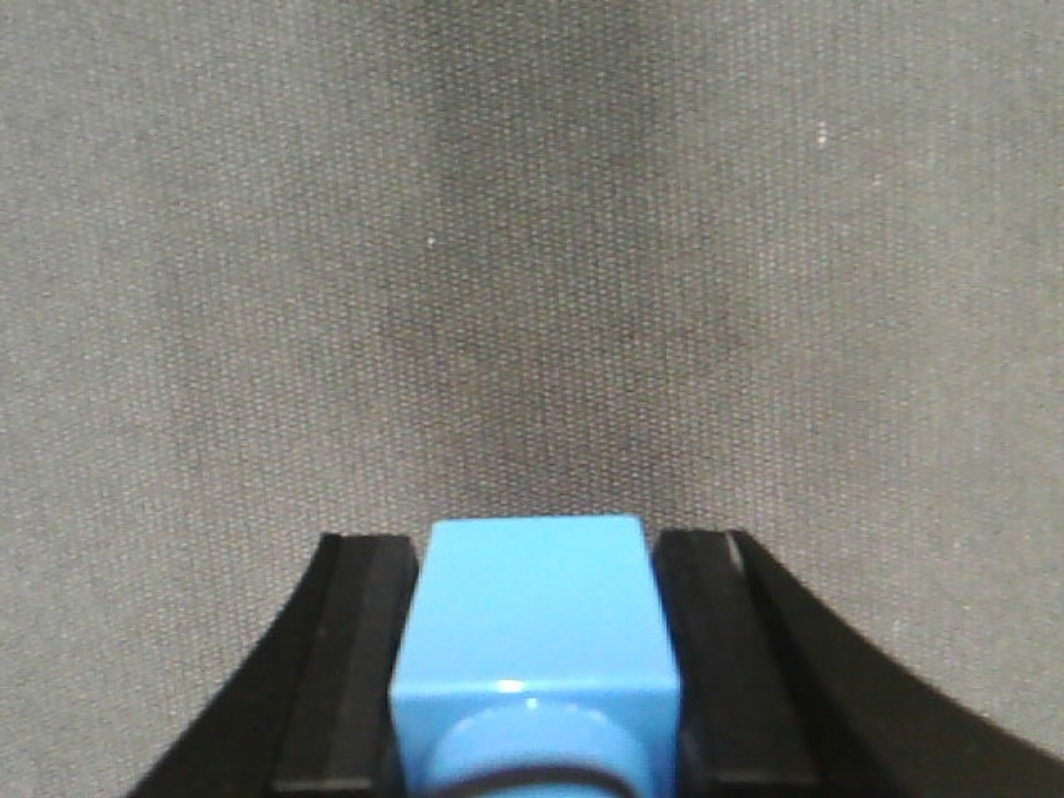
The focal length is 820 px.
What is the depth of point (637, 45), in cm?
18.0
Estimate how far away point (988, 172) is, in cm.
18.1
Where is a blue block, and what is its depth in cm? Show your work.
Location: (537, 660)
Opposite edges: (399, 656), (672, 656)
Size in pixels = 672 - 399 = 273 px
Actual size ≈ 2.7 cm
Distance from the camera = focal length · actual size / size in pixels = 820 · 2.7 / 273 = 8.1 cm
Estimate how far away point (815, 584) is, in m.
0.191
